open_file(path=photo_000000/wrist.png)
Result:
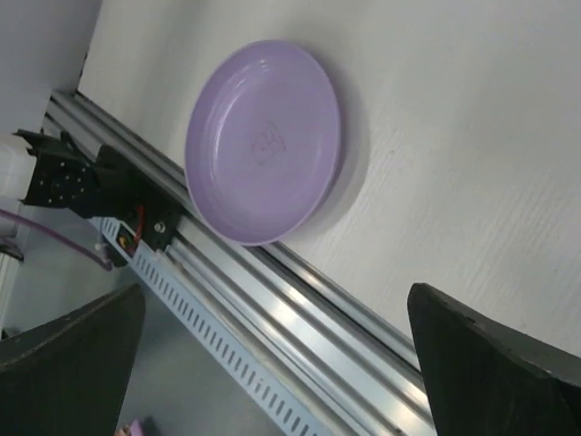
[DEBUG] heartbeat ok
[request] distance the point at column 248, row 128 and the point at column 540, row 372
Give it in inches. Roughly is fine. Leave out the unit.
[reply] 16
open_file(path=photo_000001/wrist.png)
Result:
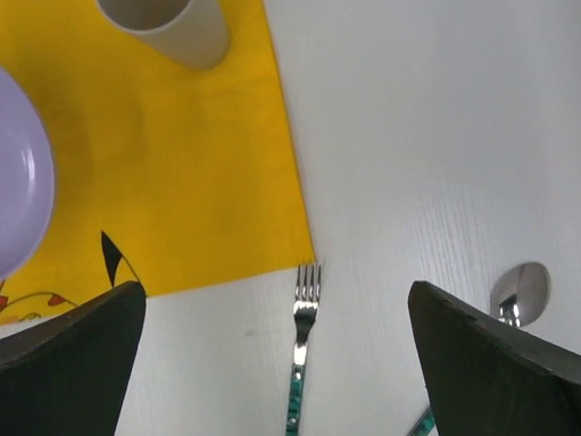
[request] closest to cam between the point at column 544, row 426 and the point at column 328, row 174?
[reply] point at column 544, row 426
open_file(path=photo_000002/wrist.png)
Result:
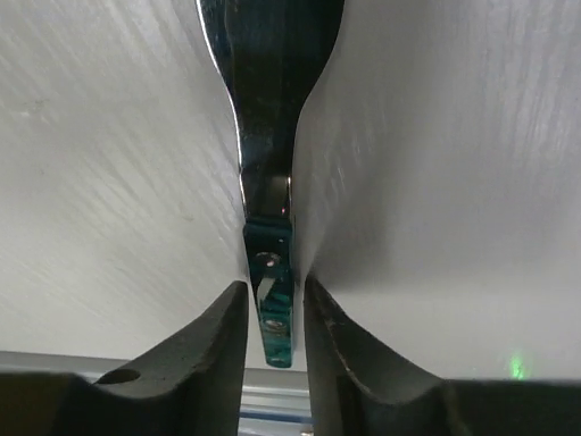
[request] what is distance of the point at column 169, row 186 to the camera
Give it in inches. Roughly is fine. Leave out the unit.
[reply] 5
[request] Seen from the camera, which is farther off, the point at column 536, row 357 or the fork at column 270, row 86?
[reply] point at column 536, row 357
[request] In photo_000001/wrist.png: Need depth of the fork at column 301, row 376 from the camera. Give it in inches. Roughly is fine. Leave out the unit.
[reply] 17
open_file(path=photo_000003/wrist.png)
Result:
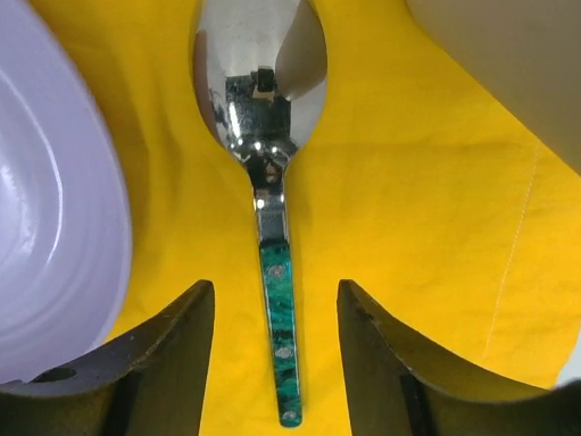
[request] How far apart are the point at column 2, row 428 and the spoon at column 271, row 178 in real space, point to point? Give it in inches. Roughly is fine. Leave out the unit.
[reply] 5
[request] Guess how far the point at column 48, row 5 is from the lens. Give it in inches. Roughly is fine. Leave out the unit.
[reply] 5
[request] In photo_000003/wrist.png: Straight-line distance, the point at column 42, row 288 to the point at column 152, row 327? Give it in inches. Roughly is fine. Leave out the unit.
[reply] 4
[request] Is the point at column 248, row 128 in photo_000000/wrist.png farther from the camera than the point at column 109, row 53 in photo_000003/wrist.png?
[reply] Yes
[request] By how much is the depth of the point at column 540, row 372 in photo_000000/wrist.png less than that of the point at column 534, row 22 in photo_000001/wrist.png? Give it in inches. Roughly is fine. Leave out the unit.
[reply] 13
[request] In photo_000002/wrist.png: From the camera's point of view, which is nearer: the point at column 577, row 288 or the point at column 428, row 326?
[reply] point at column 577, row 288
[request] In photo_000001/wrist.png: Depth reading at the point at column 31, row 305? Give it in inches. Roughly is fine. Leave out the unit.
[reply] 19
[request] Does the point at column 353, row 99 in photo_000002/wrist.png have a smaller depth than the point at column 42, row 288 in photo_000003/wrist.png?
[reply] Yes
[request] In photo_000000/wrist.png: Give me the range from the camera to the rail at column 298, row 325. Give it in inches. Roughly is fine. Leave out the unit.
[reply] 17
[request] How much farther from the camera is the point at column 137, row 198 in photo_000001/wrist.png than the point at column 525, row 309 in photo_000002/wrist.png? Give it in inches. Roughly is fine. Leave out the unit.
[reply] 13
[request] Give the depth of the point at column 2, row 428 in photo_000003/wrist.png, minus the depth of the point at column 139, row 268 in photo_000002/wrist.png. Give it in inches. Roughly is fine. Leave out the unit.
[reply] -5
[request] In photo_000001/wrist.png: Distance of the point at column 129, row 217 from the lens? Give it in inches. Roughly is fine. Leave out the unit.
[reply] 18
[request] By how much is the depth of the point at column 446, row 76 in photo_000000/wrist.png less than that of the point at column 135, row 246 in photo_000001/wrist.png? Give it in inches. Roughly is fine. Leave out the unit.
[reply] 5
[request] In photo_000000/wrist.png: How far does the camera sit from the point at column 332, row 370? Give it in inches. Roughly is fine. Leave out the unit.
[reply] 16
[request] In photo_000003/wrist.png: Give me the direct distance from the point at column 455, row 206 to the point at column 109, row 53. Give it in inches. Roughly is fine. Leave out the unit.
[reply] 5
